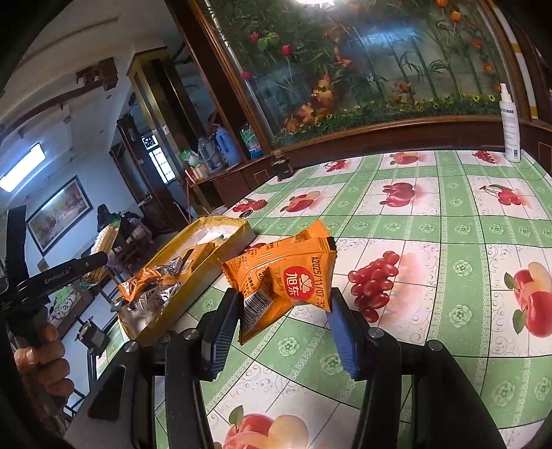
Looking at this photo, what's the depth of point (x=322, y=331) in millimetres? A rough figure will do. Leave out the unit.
183
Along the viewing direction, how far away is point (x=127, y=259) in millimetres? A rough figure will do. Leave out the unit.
2662
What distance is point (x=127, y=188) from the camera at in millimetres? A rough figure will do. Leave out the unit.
4117
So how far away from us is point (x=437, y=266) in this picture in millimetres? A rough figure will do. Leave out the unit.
177
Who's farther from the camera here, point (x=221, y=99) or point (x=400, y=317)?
point (x=221, y=99)
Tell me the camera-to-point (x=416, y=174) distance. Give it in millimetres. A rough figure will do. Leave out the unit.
346
